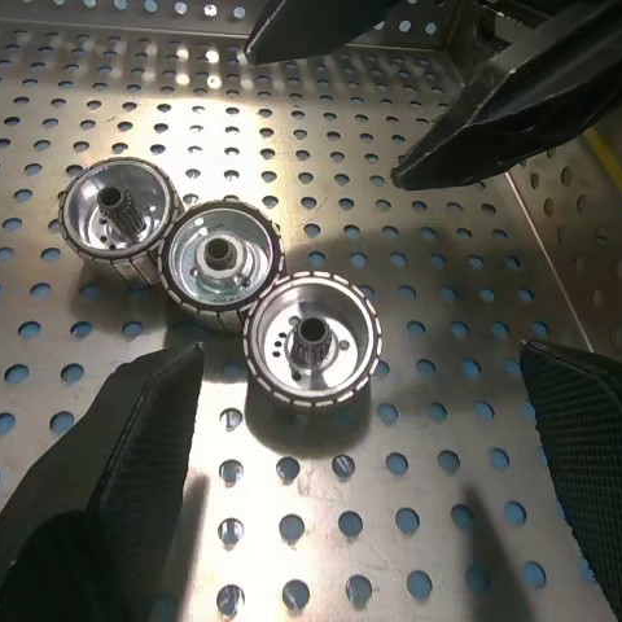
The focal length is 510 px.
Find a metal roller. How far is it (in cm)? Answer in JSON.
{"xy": [121, 204], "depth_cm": 15.5}
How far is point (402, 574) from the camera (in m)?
0.124
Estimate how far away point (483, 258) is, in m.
0.195
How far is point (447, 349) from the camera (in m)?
0.167
